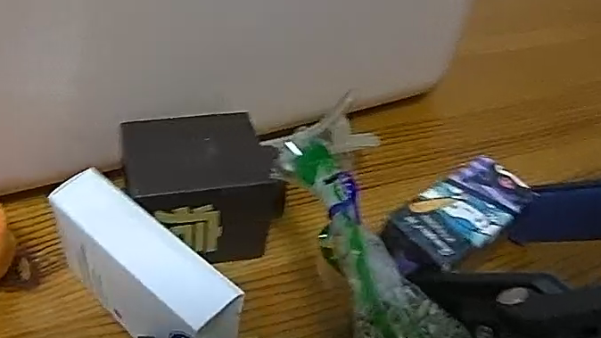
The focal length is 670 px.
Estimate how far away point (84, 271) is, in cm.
17.7
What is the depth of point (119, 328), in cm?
17.8
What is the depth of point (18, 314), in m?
0.18
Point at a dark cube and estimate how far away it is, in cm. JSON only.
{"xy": [201, 174], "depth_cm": 17.8}
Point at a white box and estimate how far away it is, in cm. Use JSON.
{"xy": [161, 291], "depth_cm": 14.3}
